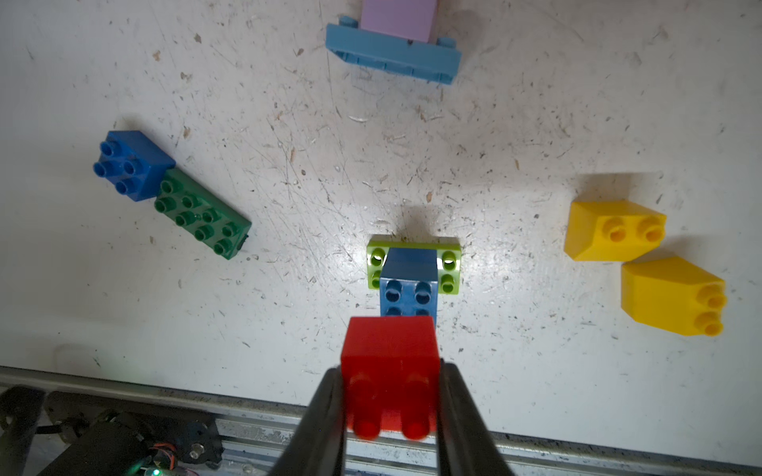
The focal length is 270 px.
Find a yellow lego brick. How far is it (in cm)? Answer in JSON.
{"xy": [673, 296], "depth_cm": 15.2}
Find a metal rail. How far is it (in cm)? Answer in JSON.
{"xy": [255, 425], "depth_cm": 26.9}
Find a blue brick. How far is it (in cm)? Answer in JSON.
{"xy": [133, 164], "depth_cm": 17.2}
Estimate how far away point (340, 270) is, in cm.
20.3
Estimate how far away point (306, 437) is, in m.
0.07
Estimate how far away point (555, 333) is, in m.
0.20
